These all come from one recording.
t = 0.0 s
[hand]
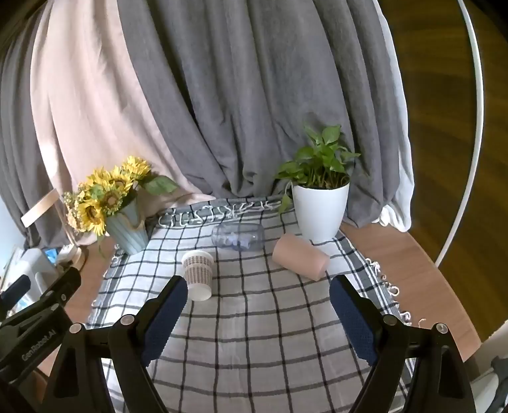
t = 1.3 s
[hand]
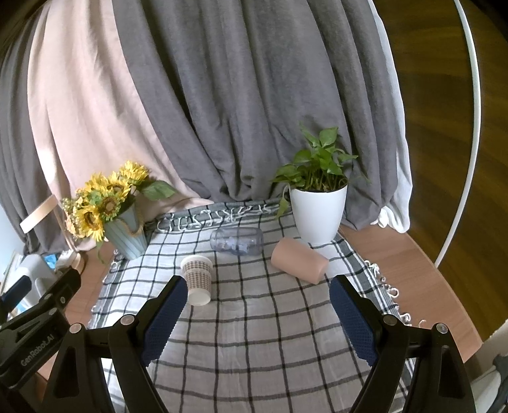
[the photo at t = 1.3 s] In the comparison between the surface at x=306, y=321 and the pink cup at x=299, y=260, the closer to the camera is the surface at x=306, y=321.
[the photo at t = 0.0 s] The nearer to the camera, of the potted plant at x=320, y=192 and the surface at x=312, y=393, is the surface at x=312, y=393.
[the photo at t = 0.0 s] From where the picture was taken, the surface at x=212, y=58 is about 0.434 m away.
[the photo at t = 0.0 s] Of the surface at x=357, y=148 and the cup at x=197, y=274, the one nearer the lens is the cup at x=197, y=274.
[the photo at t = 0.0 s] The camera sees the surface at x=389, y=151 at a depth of 0.408 m.
